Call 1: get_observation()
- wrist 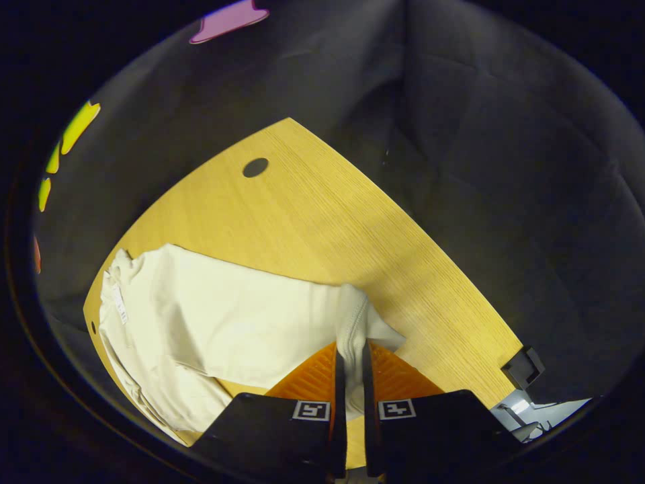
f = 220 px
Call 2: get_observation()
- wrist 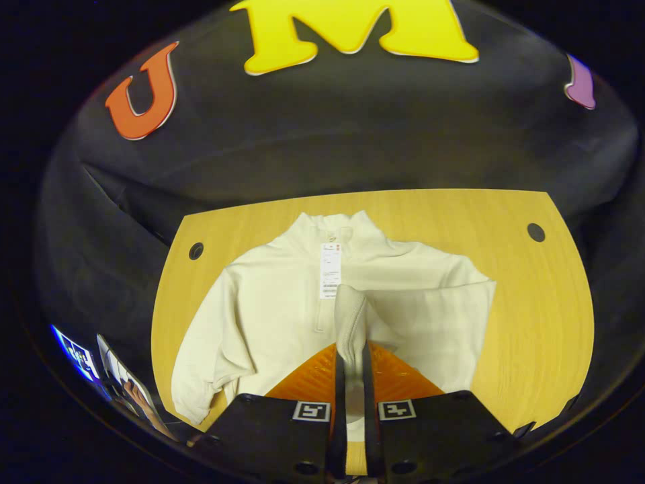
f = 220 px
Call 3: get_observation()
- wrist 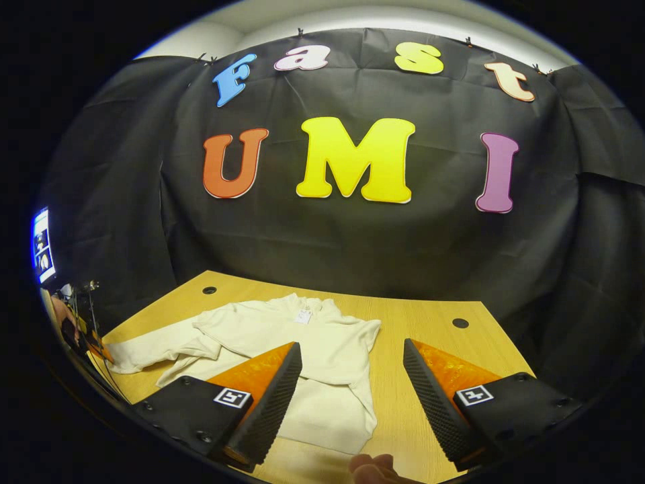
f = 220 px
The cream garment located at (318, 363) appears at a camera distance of 36.7cm.
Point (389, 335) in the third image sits 48.6cm from the camera.
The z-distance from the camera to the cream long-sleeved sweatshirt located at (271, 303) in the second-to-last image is 37.1cm.
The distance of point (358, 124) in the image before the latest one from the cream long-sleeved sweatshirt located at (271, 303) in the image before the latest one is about 39.7cm.
